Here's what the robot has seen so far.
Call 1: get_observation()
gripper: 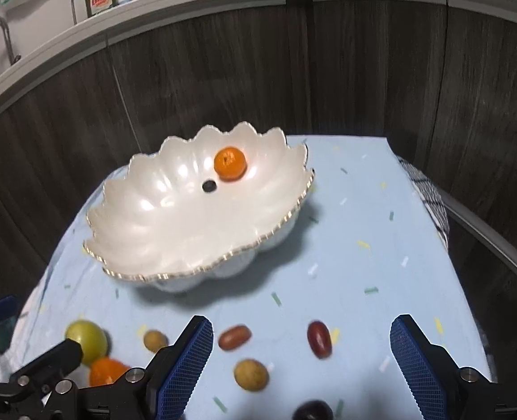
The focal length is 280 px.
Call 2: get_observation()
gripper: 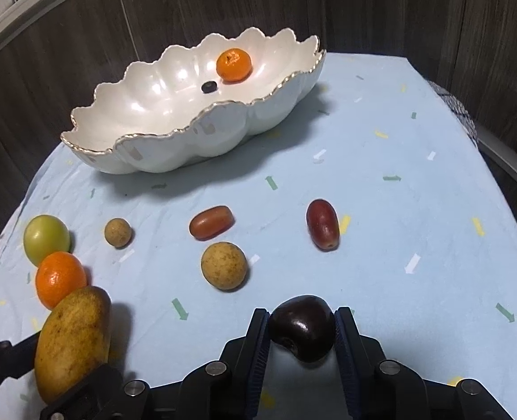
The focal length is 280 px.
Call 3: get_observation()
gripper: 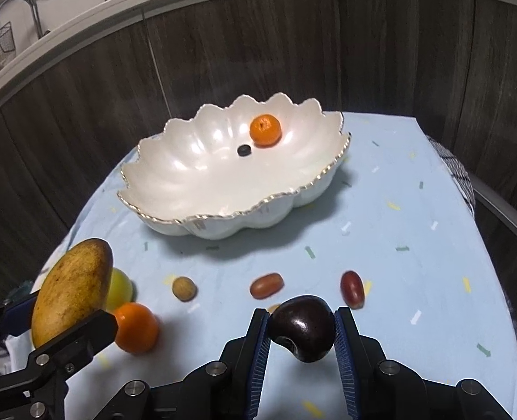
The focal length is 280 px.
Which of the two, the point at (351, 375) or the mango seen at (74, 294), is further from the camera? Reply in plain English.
It's the mango seen at (74, 294).
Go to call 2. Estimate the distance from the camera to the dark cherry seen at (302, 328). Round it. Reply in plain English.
Depth: 10cm.
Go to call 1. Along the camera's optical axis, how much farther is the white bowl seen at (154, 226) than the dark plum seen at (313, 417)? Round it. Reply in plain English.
By about 22cm.
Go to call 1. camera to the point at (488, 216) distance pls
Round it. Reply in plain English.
Estimated at 31cm.
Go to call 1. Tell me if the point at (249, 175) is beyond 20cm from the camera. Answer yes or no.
Yes
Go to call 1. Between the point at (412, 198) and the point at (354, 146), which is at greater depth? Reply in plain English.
I think the point at (354, 146).
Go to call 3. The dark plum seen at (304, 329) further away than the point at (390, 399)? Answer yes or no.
Yes
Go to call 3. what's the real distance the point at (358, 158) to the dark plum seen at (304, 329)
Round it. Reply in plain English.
It's about 31cm.
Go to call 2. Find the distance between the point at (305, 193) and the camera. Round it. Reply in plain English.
The point at (305, 193) sits about 19cm away.
